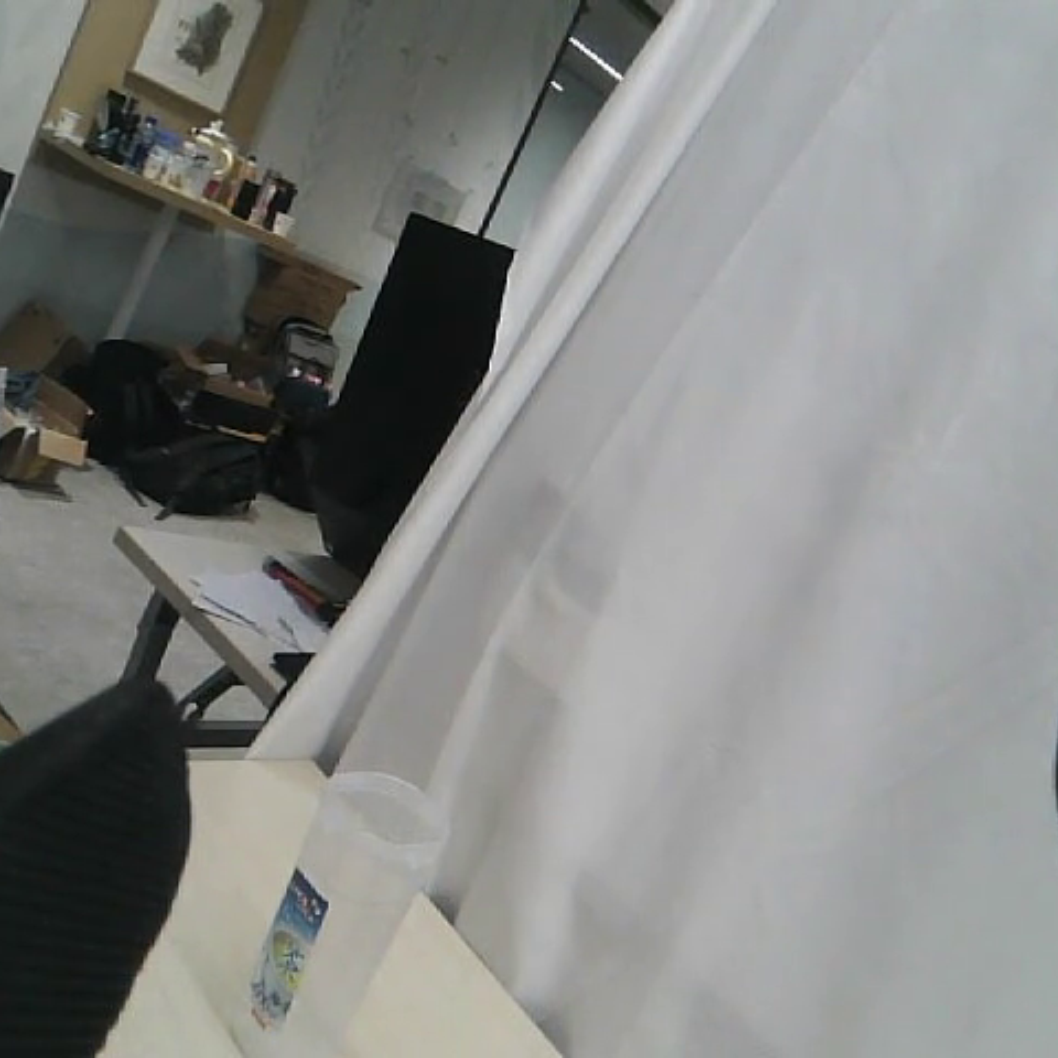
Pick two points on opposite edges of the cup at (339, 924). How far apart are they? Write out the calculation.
True size ≈ 7.3 cm
Opposite edges: (282, 901), (390, 945)
Apparent size = sqrt((390 - 282)^2 + (945 - 901)^2) = 117 px
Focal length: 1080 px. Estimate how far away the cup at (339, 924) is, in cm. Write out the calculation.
Depth = focal length * true size / apparent size = 1080 * 7.3 / 117 = 67.4 cm
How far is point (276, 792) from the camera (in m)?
0.994
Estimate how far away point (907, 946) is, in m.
0.705
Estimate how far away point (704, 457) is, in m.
0.825
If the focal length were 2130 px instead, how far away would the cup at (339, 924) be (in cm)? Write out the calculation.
Depth = focal length * true size / apparent size = 2130 * 7.3 / 117 = 132.9 cm
